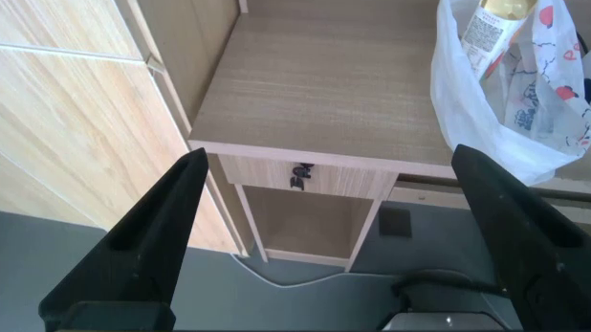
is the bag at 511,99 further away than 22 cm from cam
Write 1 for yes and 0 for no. 1
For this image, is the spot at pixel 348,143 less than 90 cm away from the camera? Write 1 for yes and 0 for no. 1
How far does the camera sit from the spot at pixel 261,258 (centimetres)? Estimated at 106.0 cm.
